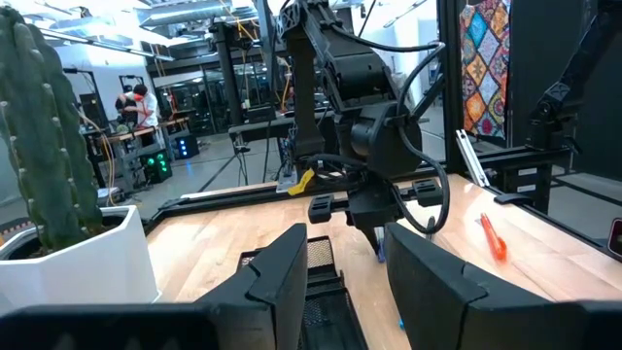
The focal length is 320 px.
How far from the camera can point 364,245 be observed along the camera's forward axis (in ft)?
1.635

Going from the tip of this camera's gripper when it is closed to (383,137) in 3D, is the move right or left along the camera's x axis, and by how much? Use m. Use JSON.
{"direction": "right", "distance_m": 0.059}

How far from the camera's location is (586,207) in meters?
2.087

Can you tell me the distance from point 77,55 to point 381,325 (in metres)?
5.498

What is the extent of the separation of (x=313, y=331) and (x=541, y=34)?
3.554m

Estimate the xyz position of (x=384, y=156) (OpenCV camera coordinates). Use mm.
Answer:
(71, -23, 318)

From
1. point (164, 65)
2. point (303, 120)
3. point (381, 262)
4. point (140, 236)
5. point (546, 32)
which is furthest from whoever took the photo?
point (164, 65)

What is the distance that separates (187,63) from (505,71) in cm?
425.7

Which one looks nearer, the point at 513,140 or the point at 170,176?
the point at 513,140

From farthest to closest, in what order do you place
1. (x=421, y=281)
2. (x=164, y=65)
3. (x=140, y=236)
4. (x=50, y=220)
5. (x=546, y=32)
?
(x=164, y=65), (x=546, y=32), (x=140, y=236), (x=50, y=220), (x=421, y=281)

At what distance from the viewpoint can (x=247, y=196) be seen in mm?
774

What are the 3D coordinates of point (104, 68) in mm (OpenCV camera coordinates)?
(-3008, -1582, 4479)

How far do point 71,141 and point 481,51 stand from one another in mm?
4090

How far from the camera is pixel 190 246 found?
0.591 m

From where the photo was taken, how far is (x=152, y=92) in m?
4.739

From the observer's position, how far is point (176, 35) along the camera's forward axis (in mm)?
4673

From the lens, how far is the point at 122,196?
3.679 m

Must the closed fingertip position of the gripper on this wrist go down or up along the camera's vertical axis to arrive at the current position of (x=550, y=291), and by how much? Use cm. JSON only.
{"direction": "down", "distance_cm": 10.3}

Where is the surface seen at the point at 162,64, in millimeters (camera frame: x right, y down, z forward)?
(-2289, -1727, 4741)

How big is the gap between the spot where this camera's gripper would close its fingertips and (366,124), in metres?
0.239

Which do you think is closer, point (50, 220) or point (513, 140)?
point (50, 220)

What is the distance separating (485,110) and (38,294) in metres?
4.085

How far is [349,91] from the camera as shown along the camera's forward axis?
365 mm

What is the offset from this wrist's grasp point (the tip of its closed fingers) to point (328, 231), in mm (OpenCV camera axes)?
(17, 76, 453)

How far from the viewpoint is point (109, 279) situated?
1.094ft

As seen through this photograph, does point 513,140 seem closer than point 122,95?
Yes

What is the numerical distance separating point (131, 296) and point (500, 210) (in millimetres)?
562
